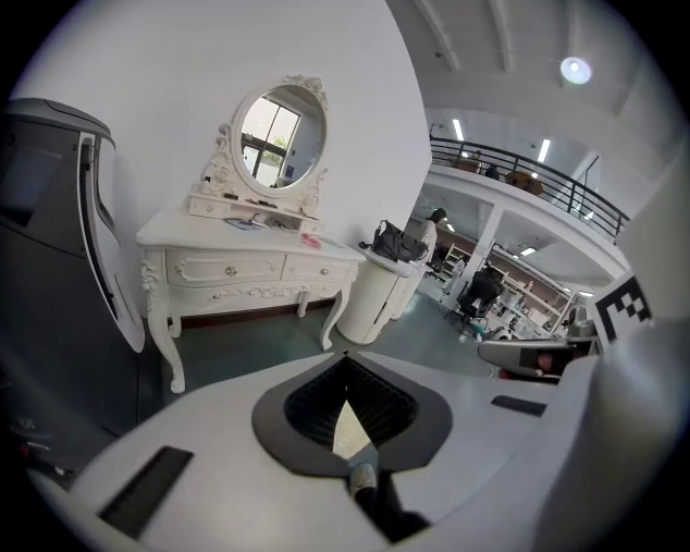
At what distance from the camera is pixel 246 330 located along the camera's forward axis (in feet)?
3.415

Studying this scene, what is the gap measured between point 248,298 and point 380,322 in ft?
3.306

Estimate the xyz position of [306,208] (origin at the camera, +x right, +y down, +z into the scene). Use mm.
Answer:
(-241, -421, 965)

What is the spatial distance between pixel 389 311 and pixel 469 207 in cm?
404.5

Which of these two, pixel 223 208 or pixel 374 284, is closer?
pixel 223 208

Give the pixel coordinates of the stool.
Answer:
[346, 428]

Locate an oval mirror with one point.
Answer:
(279, 134)

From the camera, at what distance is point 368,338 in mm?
1337

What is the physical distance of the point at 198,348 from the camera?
0.740 m

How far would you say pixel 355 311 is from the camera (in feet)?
4.171

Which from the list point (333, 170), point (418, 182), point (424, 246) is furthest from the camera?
point (418, 182)

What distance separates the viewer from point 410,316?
7.289 feet

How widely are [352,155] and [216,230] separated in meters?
0.980

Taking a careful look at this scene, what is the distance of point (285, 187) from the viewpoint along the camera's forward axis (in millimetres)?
820

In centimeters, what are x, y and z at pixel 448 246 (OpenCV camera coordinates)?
(368.2, -103.9, 521.2)

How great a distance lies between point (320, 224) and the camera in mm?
974

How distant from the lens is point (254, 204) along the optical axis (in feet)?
2.298

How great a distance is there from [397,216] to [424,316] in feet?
5.235

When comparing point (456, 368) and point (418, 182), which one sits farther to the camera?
point (418, 182)
